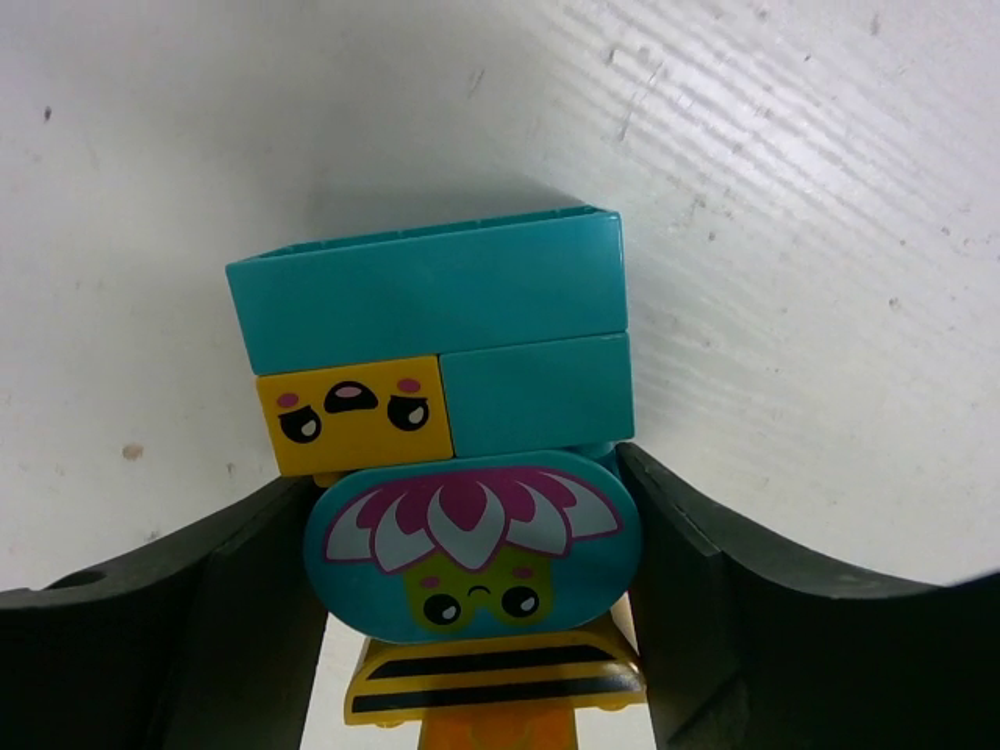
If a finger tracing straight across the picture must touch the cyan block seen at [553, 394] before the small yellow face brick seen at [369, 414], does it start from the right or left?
Right
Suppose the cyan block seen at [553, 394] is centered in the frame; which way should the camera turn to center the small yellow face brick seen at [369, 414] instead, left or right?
Left
